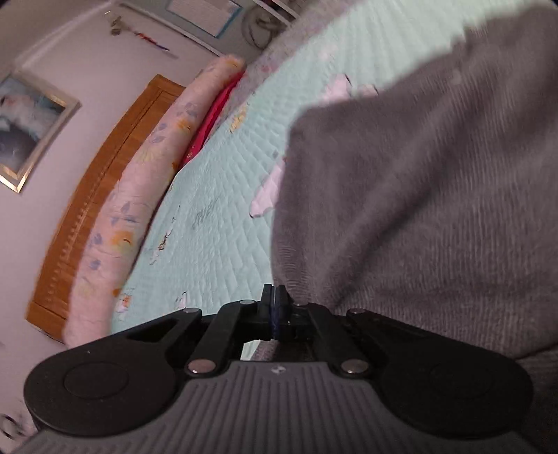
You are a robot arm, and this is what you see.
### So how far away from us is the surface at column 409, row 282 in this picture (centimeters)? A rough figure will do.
9 centimeters

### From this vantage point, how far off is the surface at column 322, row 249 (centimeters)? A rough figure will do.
13 centimeters

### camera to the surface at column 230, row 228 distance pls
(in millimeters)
327 millimeters

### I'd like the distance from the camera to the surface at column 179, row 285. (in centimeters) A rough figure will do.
41 centimeters

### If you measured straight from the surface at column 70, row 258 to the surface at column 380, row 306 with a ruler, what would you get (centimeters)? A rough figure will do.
146 centimeters

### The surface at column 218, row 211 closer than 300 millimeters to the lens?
No

